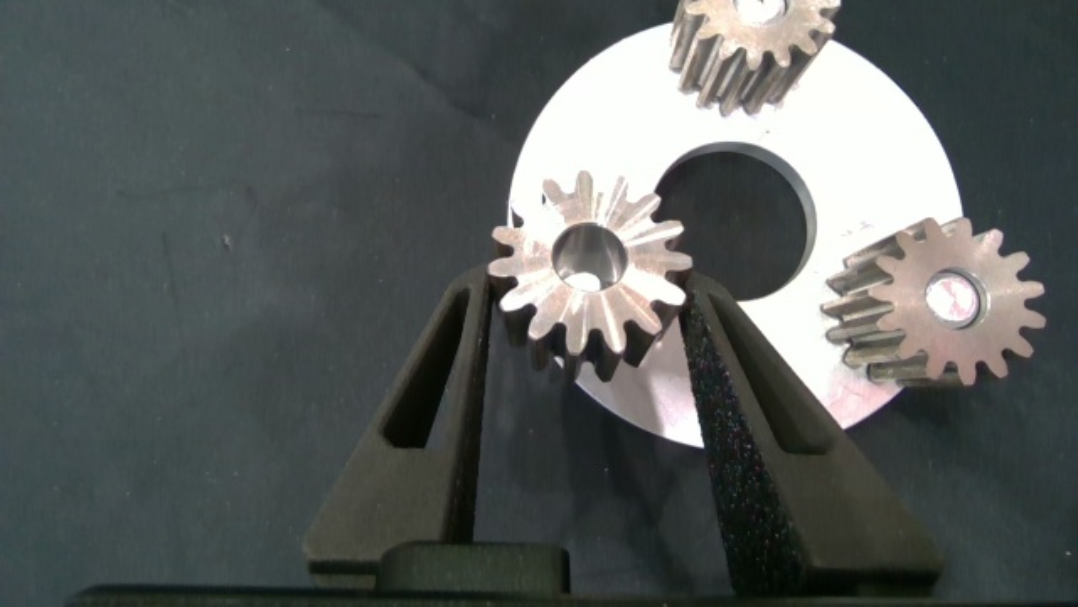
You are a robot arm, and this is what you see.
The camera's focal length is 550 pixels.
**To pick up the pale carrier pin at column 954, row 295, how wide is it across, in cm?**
1.3 cm

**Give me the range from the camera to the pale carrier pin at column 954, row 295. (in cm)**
13.5 cm

